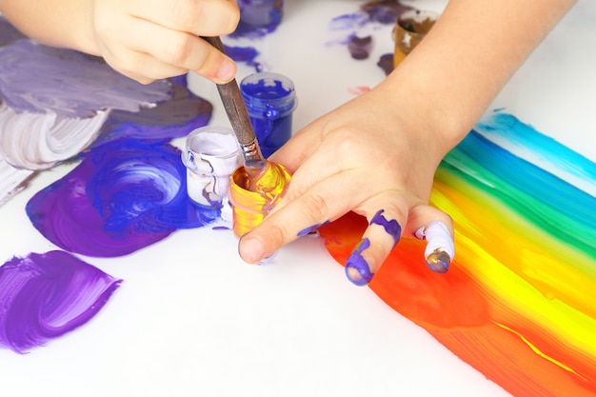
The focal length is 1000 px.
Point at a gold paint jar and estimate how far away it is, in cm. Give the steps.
Pixel: (255, 194)
Edge pixels: (232, 228), (277, 164)
Apparent size = √((277 - 232)² + (228 - 164)²) = 78 px
Physical size ≈ 3.6 cm
Depth = focal length · physical size / apparent size = 1000 · 3.6 / 78 = 46.2 cm
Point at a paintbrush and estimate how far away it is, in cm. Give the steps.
Pixel: (239, 117)
Edge pixels: (210, 37), (255, 175)
Apparent size = √((255 - 210)² + (175 - 37)²) = 145 px
Physical size ≈ 6.4 cm
Depth = focal length · physical size / apparent size = 1000 · 6.4 / 145 = 44.1 cm
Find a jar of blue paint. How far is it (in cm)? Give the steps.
Pixel: (269, 108)
Edge pixels: (265, 71), (275, 149)
Apparent size = √((275 - 265)² + (149 - 71)²) = 79 px
Physical size ≈ 4.0 cm
Depth = focal length · physical size / apparent size = 1000 · 4.0 / 79 = 50.6 cm
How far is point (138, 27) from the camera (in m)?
0.419
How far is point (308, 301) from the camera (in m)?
0.443
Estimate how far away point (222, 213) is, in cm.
48.0
